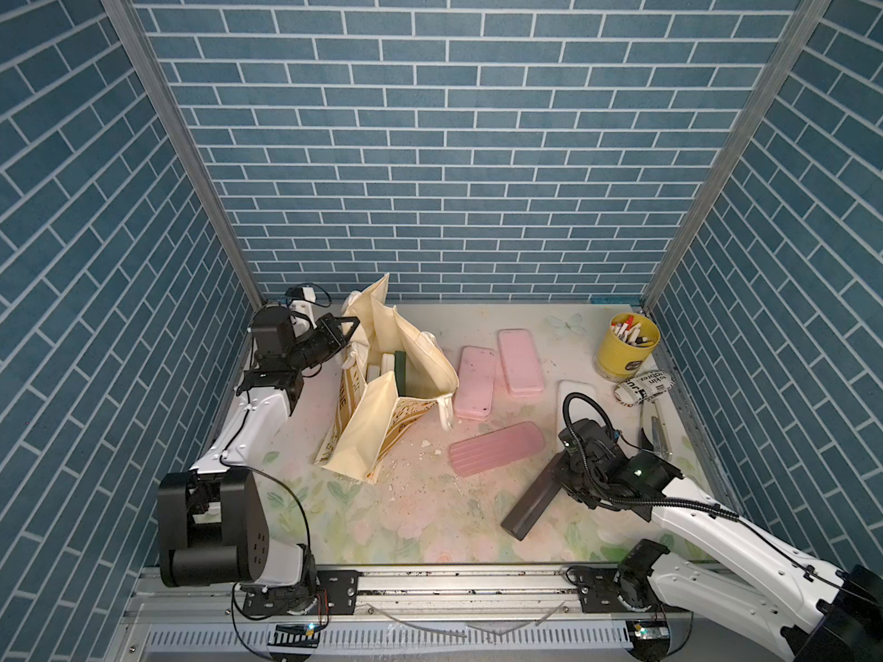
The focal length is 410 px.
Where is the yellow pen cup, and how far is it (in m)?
(629, 339), 1.015 m
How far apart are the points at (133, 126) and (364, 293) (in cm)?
51.6
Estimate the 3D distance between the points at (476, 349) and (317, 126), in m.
0.648
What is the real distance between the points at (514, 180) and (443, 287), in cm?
37.8
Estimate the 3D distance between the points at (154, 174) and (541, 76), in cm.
79.2
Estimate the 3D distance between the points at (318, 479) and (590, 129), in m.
0.961
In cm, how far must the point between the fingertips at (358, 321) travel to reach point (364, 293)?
5.9
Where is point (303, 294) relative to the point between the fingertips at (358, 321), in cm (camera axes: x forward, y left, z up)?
-6.0, 9.4, 4.9
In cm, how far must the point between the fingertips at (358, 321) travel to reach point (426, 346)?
15.2
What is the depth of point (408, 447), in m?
0.945
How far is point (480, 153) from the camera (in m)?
0.918
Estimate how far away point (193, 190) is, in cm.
94.7
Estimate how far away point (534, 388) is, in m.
1.015
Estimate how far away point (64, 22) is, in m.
0.624
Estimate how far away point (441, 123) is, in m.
0.868
